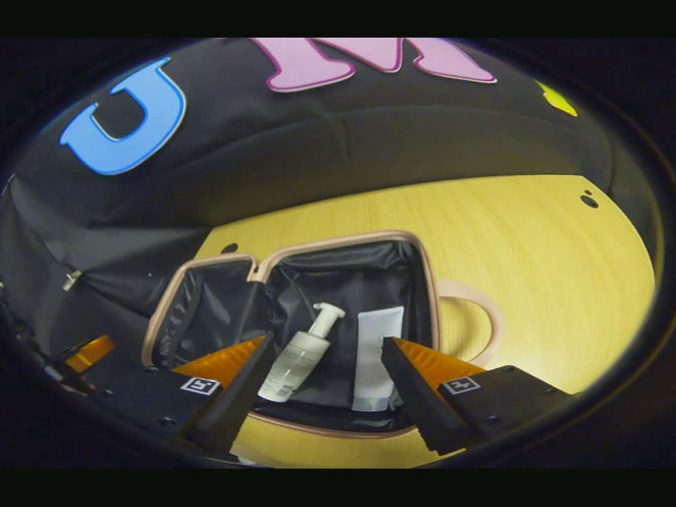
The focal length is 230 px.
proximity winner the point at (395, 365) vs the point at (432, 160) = the point at (395, 365)
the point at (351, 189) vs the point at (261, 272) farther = the point at (351, 189)
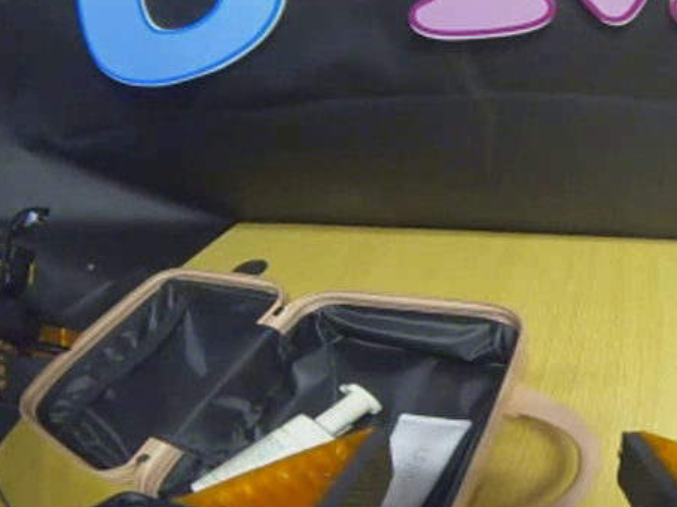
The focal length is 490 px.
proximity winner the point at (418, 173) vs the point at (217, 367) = the point at (217, 367)
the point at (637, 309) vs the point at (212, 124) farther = the point at (212, 124)
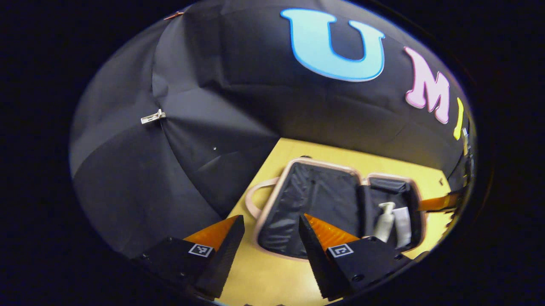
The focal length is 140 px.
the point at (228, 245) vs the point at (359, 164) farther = the point at (359, 164)
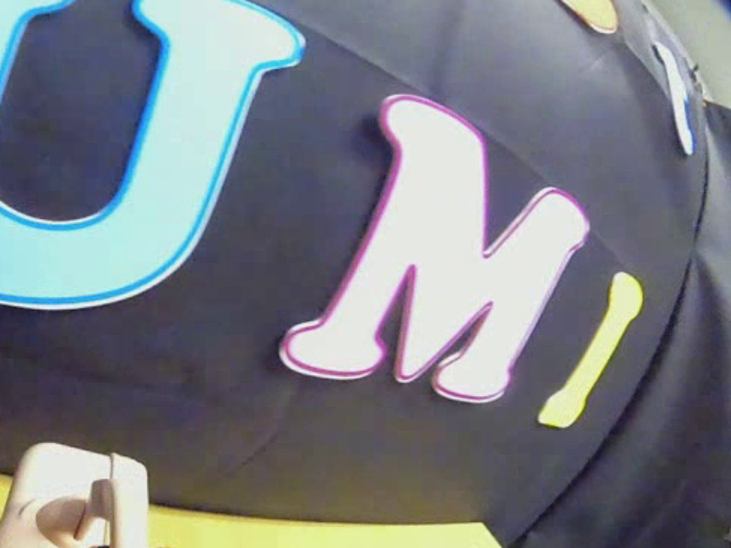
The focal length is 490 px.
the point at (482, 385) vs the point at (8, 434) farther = the point at (482, 385)
